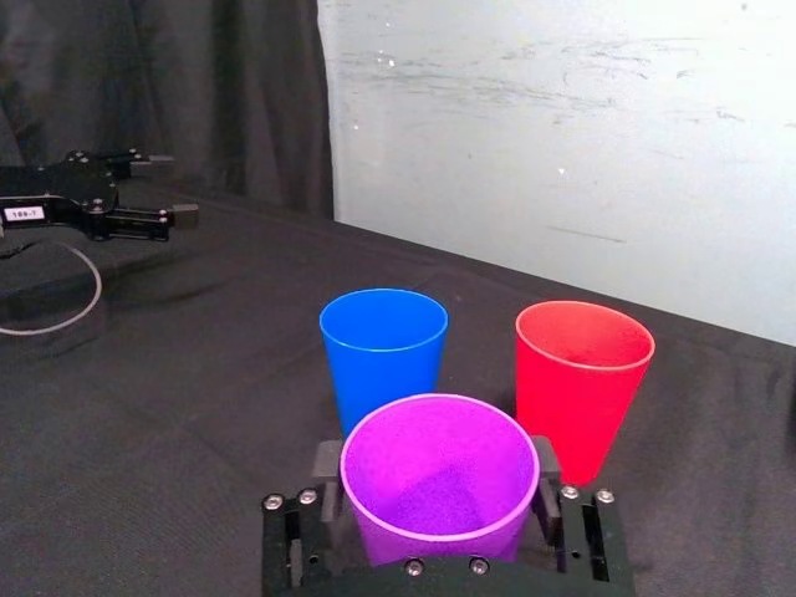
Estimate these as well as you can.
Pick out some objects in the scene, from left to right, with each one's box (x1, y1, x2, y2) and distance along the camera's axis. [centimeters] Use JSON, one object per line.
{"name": "blue cup", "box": [320, 289, 448, 437], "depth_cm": 28.6}
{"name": "red cup", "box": [516, 301, 655, 485], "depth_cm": 20.5}

